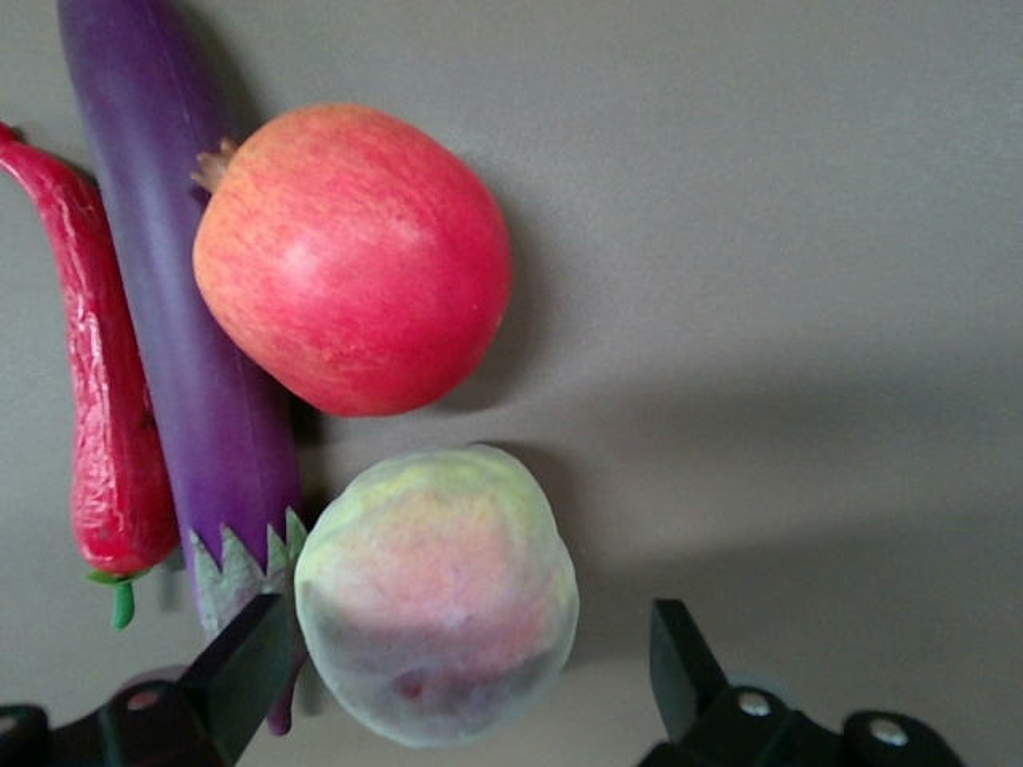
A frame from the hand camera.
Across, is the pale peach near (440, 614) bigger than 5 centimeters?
yep

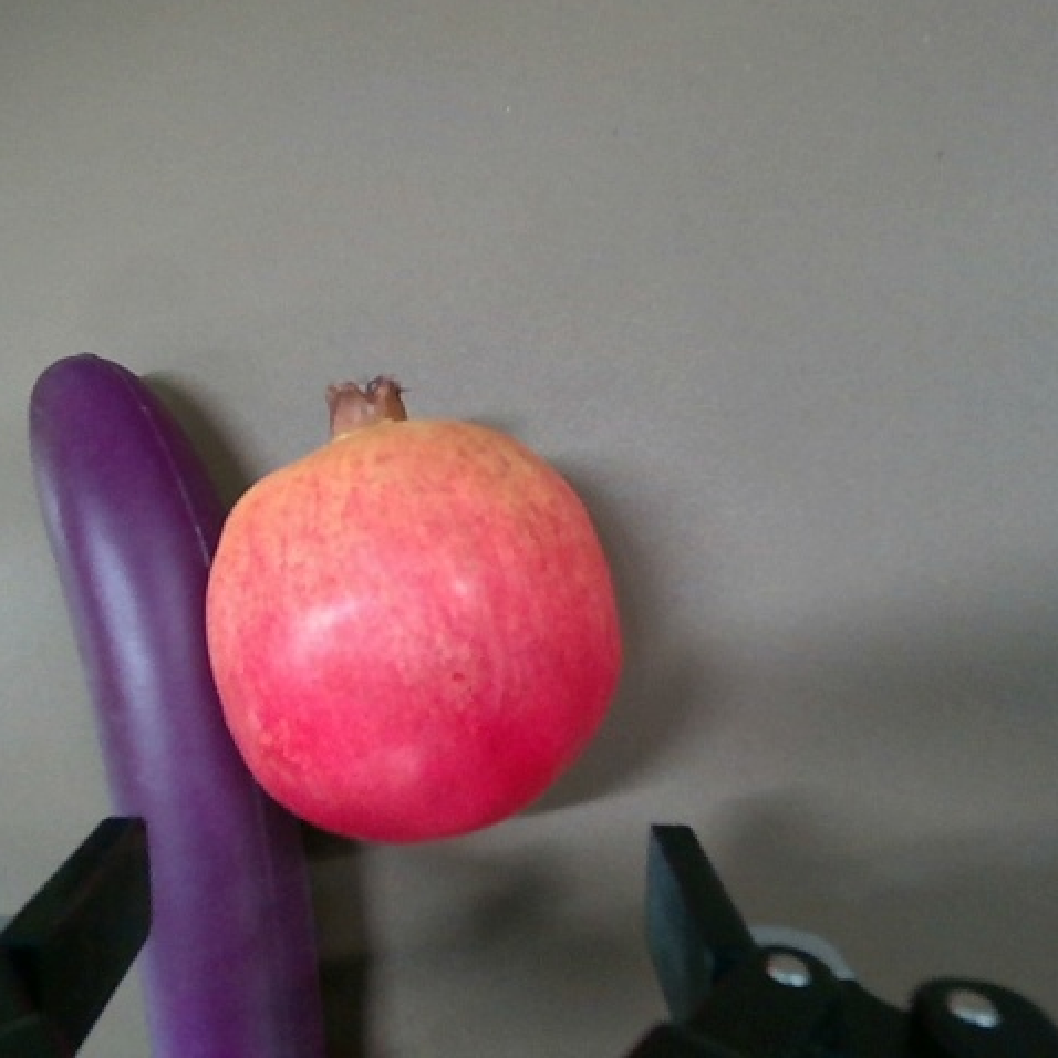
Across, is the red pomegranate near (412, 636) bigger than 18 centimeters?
nope

